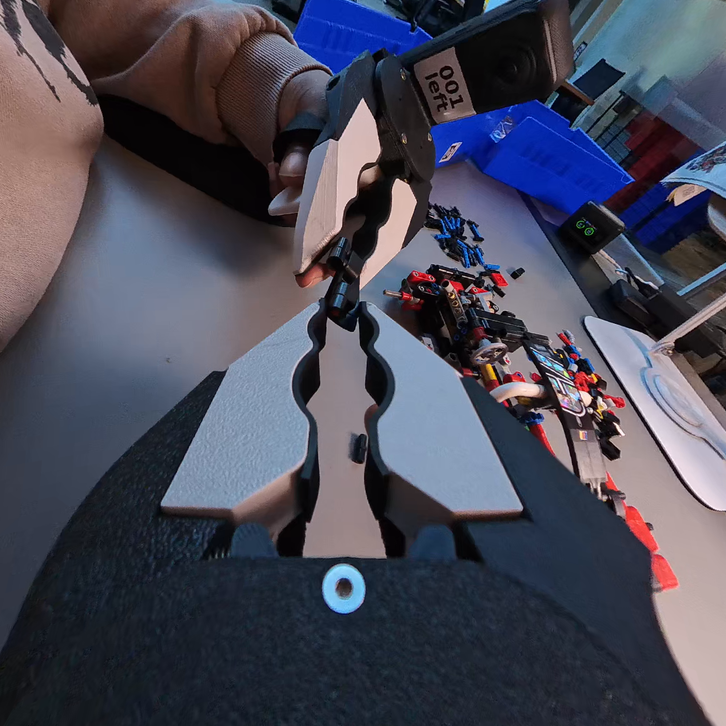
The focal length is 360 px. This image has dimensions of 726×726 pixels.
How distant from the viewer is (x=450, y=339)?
28.4 cm

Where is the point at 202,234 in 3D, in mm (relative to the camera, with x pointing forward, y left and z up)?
(238, 113, 91)

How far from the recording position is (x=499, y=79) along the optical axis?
0.613 feet

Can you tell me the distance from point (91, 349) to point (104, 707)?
0.168 metres

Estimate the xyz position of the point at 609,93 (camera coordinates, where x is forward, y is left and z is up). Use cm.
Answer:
(445.1, -310.7, 345.3)

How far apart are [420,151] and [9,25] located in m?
0.204

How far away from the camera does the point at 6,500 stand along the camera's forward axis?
127 mm

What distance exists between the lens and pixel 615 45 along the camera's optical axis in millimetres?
4372

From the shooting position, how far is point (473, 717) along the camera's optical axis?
0.043 meters

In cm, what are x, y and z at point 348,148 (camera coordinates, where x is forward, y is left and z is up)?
(16.3, 0.7, 10.3)

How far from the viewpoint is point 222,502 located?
0.214 ft

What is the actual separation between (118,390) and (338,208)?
132 millimetres

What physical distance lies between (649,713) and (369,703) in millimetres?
31

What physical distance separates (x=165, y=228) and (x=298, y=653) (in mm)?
253

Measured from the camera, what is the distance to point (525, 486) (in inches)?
2.80

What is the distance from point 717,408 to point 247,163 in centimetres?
63.3

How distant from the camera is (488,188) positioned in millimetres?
582

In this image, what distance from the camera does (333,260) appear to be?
0.147 metres
